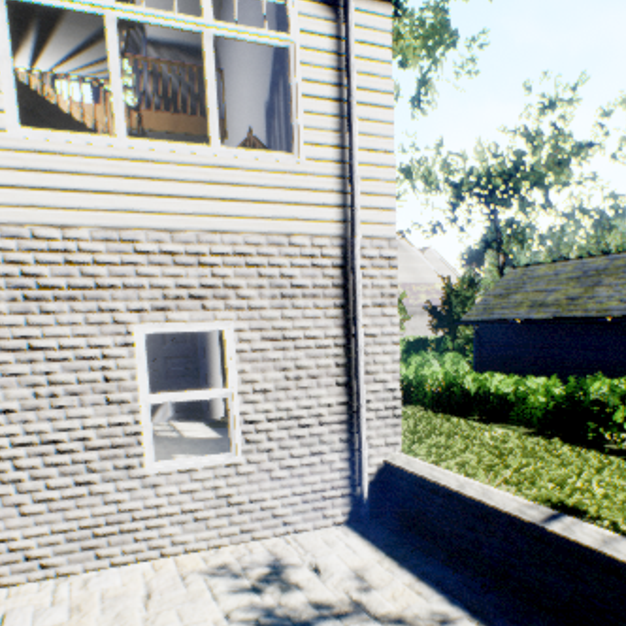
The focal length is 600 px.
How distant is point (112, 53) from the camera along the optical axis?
6.66m

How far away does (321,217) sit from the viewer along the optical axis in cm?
731

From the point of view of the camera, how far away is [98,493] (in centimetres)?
634

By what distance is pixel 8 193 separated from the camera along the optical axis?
20.5 ft

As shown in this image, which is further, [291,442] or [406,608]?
[291,442]

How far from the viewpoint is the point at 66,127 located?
1150 cm

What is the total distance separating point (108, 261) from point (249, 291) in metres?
1.45

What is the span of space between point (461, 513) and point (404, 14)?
2291 cm

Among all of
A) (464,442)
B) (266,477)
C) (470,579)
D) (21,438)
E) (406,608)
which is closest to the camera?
(406,608)

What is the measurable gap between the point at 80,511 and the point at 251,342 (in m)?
2.53

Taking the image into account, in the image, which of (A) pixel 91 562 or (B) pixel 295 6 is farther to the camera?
(B) pixel 295 6

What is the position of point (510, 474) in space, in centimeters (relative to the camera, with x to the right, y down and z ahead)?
(336, 275, 966)

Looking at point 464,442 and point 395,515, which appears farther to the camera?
point 464,442

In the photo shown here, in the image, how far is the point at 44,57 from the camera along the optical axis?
1068cm

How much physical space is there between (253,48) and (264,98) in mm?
1202

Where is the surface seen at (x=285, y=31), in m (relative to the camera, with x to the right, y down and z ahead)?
(-0.35, -4.38, 10.69)

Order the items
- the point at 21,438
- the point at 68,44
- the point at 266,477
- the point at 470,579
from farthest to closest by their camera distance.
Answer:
the point at 68,44 → the point at 266,477 → the point at 21,438 → the point at 470,579

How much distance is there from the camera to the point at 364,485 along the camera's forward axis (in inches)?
285

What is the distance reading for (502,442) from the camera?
562 inches

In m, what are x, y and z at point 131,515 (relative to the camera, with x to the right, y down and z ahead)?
(-1.93, 2.21, 6.43)

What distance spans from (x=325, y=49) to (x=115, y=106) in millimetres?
2397

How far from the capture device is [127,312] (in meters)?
6.53

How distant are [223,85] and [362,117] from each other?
26.7 ft
